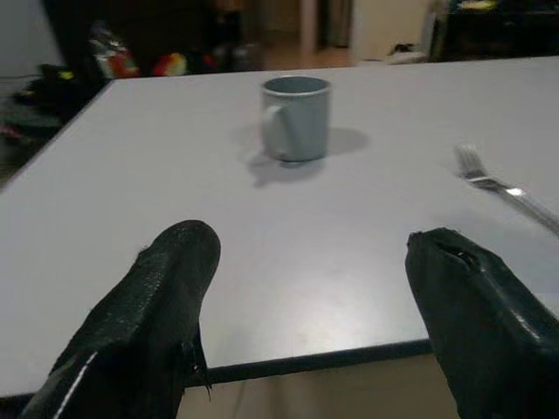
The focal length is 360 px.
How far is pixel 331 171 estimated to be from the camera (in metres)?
0.390

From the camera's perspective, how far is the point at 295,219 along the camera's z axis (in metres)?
0.317

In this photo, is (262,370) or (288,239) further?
(288,239)

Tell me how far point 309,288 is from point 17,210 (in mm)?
292

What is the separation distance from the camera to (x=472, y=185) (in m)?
0.355

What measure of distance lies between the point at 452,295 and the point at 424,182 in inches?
12.29

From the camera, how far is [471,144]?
0.430 m

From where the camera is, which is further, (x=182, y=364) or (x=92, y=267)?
(x=92, y=267)

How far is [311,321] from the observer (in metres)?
0.227

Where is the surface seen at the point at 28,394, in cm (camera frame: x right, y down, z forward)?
(-14.0, 10.1, 19.5)

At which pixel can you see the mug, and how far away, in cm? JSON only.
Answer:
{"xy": [297, 118], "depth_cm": 37.0}

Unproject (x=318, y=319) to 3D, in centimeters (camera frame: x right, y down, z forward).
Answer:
(2.2, 6.9, 22.9)

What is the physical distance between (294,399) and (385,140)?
2.242 feet

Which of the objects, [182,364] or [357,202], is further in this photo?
[357,202]

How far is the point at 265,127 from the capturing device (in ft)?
1.245

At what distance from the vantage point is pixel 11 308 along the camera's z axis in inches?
9.47

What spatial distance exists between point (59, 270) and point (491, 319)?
0.961ft

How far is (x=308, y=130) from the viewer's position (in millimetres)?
383
